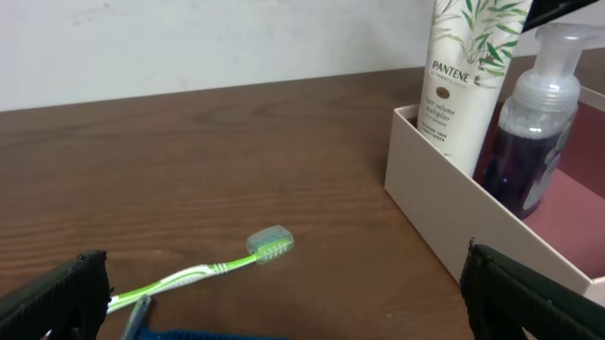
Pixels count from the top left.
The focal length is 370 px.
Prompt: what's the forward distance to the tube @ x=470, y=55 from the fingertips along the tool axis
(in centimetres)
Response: Estimated 18.4 centimetres.

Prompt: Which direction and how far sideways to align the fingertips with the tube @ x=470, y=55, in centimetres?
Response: Maybe 13.4 centimetres right.

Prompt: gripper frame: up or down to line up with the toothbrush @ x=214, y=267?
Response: It's down.

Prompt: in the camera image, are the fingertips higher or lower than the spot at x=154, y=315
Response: In the camera image, the fingertips appear higher than the spot at x=154, y=315.

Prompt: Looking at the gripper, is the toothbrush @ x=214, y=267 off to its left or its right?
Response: I'm going with left.

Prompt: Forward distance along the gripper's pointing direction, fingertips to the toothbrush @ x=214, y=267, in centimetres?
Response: The toothbrush @ x=214, y=267 is 15.1 centimetres ahead.

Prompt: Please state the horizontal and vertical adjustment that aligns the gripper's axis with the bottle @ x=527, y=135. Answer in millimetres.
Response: Shift 195 millimetres right and 54 millimetres down.

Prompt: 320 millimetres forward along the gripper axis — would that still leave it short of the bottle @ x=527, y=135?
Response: No

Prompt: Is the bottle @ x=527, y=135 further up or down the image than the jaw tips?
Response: The bottle @ x=527, y=135 is further up in the image.

